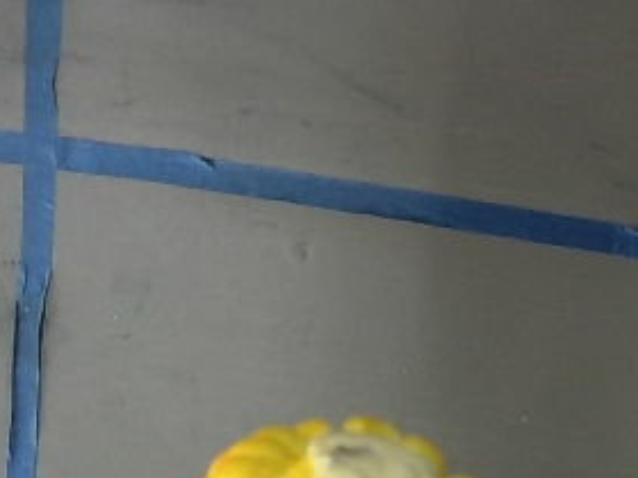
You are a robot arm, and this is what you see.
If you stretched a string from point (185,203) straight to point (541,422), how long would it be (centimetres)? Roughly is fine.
13 cm.
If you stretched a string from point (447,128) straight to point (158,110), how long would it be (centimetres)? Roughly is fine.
8 cm.
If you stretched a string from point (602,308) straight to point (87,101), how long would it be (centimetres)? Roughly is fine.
17 cm.
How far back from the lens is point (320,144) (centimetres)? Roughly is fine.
31 cm.
